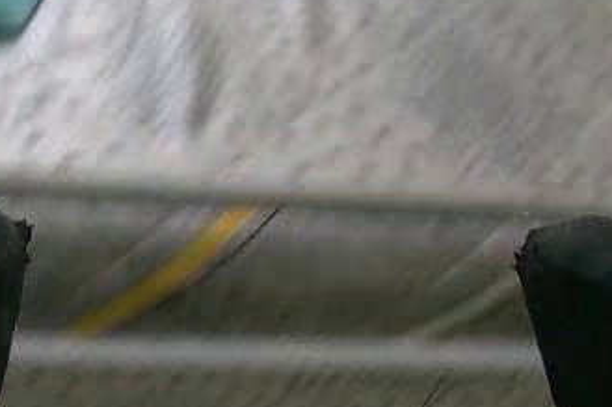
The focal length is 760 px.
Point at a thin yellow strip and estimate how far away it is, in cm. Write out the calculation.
Location: (205, 249)
Edge pixels: (88, 334), (257, 209)
Span in the image = √((257 − 88)² + (334 − 209)²) = 210 px
Physical span ≈ 8.3 cm
Depth = focal length × physical span ÷ span in the image = 760 × 8.3 ÷ 210 = 30.0 cm
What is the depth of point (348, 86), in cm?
37.5
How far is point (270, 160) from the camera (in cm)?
32.7
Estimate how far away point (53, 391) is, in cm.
31.5
